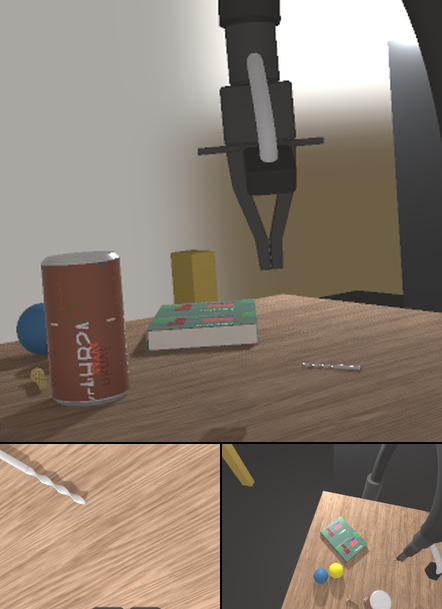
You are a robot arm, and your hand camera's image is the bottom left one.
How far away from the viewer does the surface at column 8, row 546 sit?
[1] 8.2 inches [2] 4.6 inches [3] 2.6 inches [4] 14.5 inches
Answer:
[1] 8.2 inches
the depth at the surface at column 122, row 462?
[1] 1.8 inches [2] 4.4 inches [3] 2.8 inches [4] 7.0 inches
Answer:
[4] 7.0 inches
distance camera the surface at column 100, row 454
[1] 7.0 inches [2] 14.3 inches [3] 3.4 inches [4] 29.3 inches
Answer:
[1] 7.0 inches
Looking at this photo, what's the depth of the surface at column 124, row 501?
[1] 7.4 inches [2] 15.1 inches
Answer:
[1] 7.4 inches
